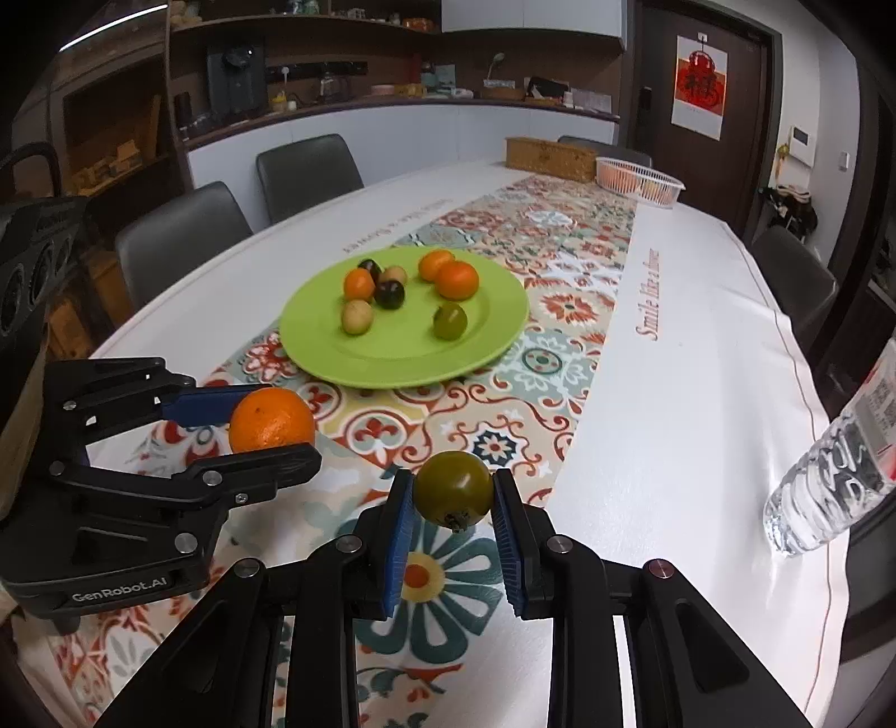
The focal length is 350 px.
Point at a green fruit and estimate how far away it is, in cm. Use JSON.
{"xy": [452, 486], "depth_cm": 10.6}
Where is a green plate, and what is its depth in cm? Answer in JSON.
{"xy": [399, 352], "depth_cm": 26.2}
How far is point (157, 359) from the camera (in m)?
0.12
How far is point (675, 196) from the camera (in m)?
0.67
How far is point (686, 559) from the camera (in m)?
0.15
